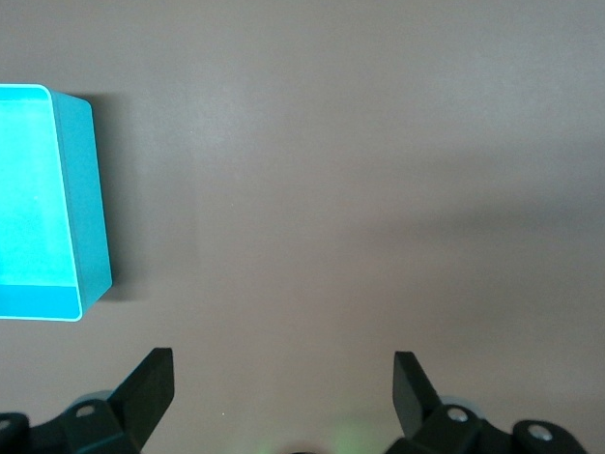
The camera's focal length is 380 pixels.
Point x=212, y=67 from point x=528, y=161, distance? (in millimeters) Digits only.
486

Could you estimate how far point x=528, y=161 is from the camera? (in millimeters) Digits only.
551

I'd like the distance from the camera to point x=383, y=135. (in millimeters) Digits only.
553

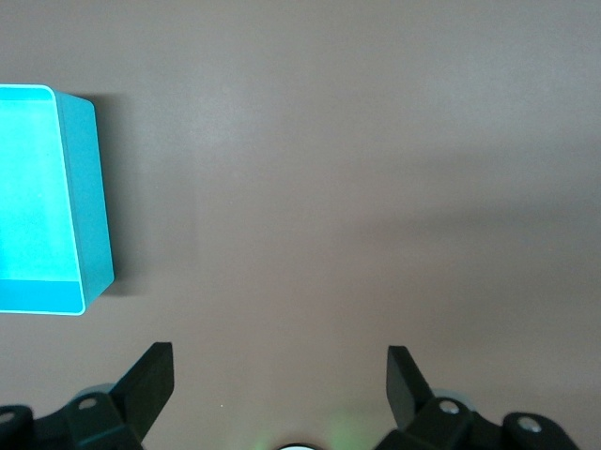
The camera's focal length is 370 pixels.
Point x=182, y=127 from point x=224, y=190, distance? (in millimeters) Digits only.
115

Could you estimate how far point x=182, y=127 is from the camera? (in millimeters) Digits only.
561

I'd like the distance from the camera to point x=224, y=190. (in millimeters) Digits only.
582

